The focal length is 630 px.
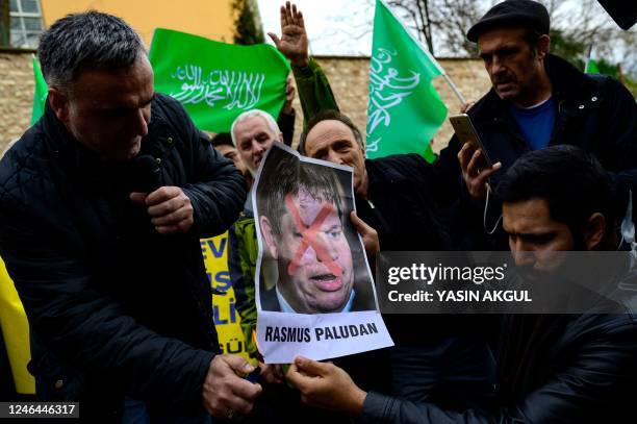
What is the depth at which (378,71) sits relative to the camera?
405cm

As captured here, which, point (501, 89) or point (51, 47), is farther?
point (501, 89)

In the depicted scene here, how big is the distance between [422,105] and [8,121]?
9080 mm

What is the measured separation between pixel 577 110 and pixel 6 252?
1.97 meters

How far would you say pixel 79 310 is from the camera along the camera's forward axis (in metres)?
1.47

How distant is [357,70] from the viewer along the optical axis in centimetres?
1290

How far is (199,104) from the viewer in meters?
4.73

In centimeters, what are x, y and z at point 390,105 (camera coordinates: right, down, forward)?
(46, -68, 400)

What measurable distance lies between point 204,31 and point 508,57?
13752mm

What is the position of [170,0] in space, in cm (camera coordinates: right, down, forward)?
(-354, -504, 1496)

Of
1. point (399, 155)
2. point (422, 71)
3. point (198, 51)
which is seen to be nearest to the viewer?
point (399, 155)

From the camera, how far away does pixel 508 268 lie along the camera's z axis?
1.93m

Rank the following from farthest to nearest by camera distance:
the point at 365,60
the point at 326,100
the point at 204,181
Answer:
the point at 365,60
the point at 326,100
the point at 204,181

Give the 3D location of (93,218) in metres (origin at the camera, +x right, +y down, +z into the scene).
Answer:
(-0.55, 0.02, 1.52)

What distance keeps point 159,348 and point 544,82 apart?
72.2 inches

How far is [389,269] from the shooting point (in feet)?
6.58

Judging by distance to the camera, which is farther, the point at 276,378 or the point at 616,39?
the point at 616,39

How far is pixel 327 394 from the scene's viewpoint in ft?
4.85

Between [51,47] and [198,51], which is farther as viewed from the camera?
[198,51]

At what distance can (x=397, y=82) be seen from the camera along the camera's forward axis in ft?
13.3

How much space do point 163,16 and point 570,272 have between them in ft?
47.8

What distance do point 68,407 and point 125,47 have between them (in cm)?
91

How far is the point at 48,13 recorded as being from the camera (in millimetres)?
13891
